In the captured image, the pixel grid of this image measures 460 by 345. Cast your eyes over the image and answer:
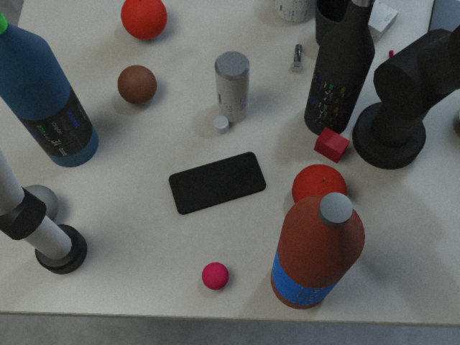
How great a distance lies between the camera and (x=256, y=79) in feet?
2.928

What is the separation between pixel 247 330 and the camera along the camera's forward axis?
1432mm

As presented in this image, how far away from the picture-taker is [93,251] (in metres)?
0.769

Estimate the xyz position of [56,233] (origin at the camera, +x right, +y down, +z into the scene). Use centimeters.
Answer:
(-23.6, 8.3, 67.7)

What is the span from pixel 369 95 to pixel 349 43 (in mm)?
248

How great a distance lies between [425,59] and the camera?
60.8 centimetres

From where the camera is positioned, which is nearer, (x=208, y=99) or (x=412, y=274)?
(x=412, y=274)

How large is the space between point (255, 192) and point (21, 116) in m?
0.363

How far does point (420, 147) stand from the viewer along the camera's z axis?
2.600ft

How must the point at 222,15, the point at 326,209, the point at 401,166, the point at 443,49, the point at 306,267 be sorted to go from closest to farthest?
1. the point at 326,209
2. the point at 306,267
3. the point at 443,49
4. the point at 401,166
5. the point at 222,15

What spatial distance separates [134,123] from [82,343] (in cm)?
84.6

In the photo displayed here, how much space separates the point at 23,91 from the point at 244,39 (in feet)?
1.453

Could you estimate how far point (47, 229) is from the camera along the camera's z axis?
64.6 cm

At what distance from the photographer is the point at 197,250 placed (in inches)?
30.15

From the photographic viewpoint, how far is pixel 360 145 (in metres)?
0.802

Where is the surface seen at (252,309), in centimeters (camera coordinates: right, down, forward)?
(3.3, 20.0, 72.8)

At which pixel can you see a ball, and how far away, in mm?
(215, 276), 709 mm

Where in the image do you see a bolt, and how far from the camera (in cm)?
(297,60), 89.0 cm
